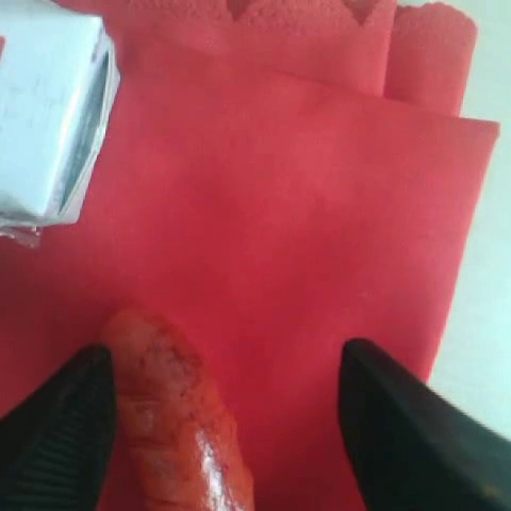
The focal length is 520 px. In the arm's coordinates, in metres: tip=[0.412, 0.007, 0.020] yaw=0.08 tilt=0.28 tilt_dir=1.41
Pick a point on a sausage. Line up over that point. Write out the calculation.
Sausage: at (179, 426)
Going straight down, the gripper lands at: (216, 344)
Error right in the image ≈ -0.011 m
Error up in the image ≈ -0.014 m
Image right, in the arm's axes = (cos(yaw), sin(yaw)) = (cos(0.08), sin(0.08)) = (0.997, 0.080)
Image up, in the arm's axes = (-sin(yaw), cos(yaw)) = (-0.080, 0.997)
Move = error right × image right + error up × image up = -0.011 × (0.997, 0.080) + (-0.014) × (-0.080, 0.997) = (-0.010, -0.015) m
Goal = tip + move = (0.412, 0.007) + (-0.010, -0.015) = (0.402, -0.008) m
Distance to move = √((-0.010)² + (-0.015)²) = 0.018 m
Lined up to begin with (within 0.02 m)? 0.018 < 0.02, so yes
